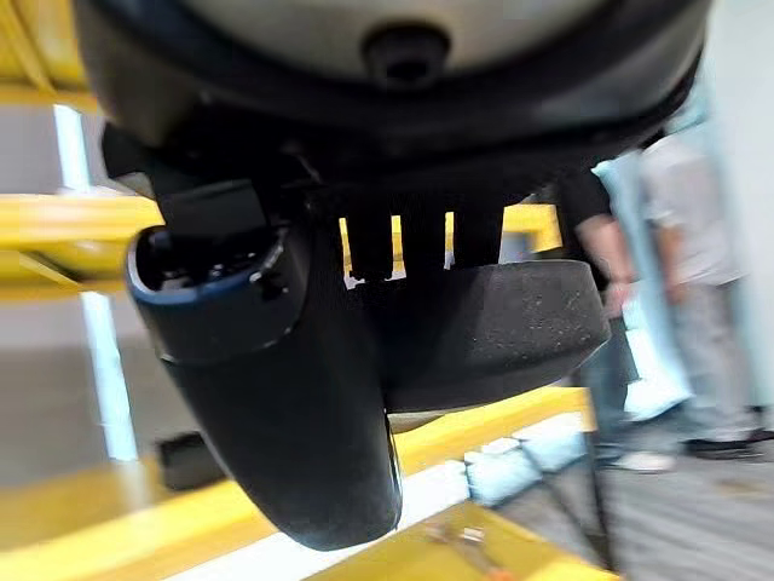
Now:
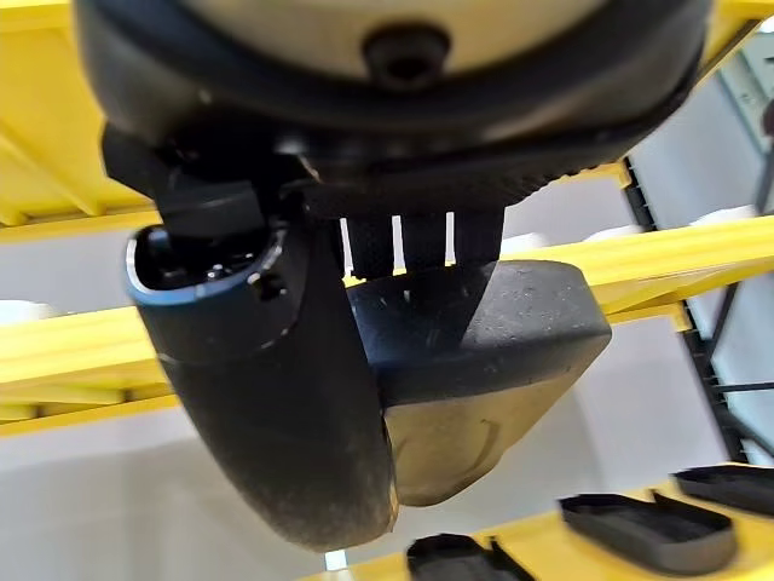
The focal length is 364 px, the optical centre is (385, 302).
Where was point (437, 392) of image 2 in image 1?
moved
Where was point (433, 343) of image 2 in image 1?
moved
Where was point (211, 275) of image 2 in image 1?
on the gripper
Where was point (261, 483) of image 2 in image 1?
on the gripper
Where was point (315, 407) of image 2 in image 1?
on the gripper
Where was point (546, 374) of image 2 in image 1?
moved
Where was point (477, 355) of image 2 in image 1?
moved
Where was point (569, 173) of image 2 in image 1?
on the gripper
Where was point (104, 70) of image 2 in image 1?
on the gripper
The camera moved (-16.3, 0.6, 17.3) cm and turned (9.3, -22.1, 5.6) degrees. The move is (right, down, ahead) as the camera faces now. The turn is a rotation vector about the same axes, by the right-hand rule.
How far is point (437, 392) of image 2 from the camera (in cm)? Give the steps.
In image 1: it moved, so can't triangulate
Estimated depth ≈ 8.5 cm
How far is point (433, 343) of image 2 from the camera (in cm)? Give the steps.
In image 1: it moved, so can't triangulate
Estimated depth ≈ 8.7 cm
